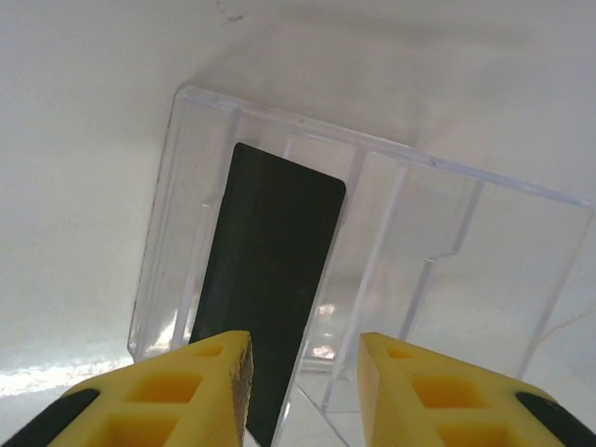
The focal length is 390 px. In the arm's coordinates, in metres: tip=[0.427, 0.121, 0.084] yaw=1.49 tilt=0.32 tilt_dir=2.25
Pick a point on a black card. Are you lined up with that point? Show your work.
Black card: at (280, 206)
Where the gripper would land: (291, 316)
Gap right in the picture ~ 0.000 m
Gap up in the picture ~ 0.028 m
Picture right, in the arm's axes = (cos(yaw), sin(yaw)) = (cos(1.49), sin(1.49)) = (0.081, 0.997)
Picture up, in the arm's axes = (-sin(yaw), cos(yaw)) = (-0.997, 0.081)
Move = gap right * picture right + gap up * picture up = 0.000 * (0.081, 0.997) + 0.028 * (-0.997, 0.081) = (-0.028, 0.002) m
Target = tip + move = (0.427, 0.121) + (-0.028, 0.002) = (0.399, 0.123) m
Length of the move = sqrt((-0.028)**2 + 0.002**2) = 0.028 m
Lined up (within 0.02 m)? 0.028 >= 0.02, so no
